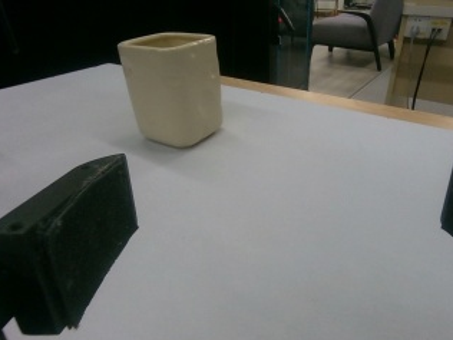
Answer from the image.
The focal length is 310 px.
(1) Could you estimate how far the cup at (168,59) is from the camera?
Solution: ~29.1 cm.
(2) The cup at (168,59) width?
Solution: ~9.8 cm.
